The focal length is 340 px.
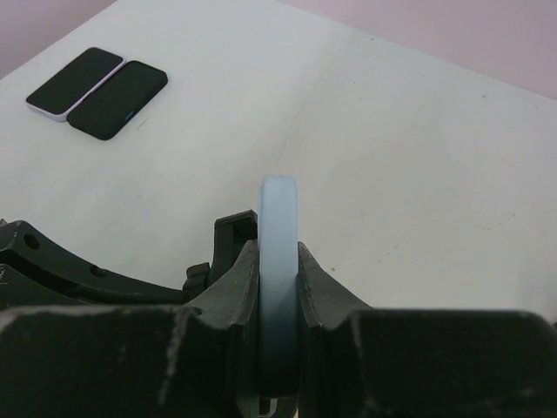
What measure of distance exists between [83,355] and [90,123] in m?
0.533

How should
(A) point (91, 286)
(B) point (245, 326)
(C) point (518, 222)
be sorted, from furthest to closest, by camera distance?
(C) point (518, 222)
(A) point (91, 286)
(B) point (245, 326)

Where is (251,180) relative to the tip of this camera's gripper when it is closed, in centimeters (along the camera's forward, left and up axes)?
(30.3, 3.9, 5.7)

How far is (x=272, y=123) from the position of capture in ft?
1.659

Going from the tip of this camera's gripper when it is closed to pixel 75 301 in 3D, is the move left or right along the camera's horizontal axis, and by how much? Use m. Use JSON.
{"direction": "left", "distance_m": 0.092}

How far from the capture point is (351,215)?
0.432 m

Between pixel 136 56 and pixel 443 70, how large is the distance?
0.527 metres

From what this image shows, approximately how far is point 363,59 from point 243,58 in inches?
8.21

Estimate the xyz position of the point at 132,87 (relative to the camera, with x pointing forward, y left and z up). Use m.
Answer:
(0.518, 0.230, 0.190)

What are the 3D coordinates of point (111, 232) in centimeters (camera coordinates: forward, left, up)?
(40.5, 20.4, -2.6)

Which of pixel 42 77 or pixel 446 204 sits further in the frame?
pixel 42 77

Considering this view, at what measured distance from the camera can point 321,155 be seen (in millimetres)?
479

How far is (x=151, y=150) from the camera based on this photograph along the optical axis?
47.1 centimetres

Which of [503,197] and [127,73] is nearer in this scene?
[503,197]

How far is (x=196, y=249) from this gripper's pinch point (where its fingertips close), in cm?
27.0

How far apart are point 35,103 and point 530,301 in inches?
27.82

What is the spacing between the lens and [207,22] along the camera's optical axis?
62.8cm

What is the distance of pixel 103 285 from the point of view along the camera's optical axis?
0.168 m

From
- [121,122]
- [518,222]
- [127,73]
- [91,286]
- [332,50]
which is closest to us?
[91,286]

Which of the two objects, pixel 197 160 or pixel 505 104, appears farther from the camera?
pixel 505 104

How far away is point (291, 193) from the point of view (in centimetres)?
12.5

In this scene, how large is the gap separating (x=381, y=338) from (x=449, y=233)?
44.0 centimetres

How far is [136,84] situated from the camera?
0.520 metres

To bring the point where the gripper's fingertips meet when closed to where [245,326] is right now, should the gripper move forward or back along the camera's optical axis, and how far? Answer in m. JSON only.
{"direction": "back", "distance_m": 0.079}

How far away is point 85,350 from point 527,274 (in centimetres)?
48.7

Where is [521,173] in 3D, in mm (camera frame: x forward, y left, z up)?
(479, -340, 54)

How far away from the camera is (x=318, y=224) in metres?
0.424
